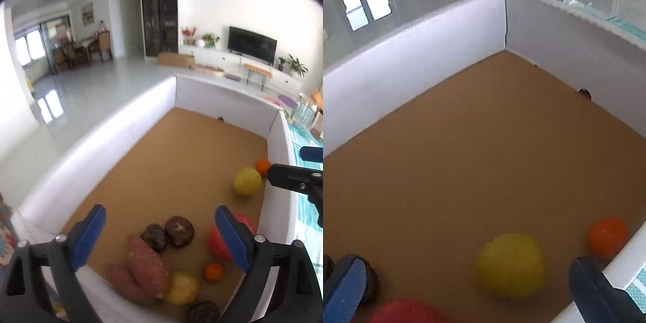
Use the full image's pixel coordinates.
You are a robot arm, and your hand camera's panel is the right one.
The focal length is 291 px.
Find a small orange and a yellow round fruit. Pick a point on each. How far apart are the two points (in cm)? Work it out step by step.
Small orange: at (607, 235), depth ≈ 19.7 cm
Yellow round fruit: at (511, 265), depth ≈ 18.3 cm
Offset in the image plane ≈ 7.8 cm
Depth offset = 19.7 − 18.3 = 1.4 cm
Straight-line distance = √(offset in the image plane² + depth offset²) = √(7.8² + 1.4²) = 7.9 cm
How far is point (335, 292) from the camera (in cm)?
8.3
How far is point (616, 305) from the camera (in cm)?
7.3
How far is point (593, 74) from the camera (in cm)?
28.0
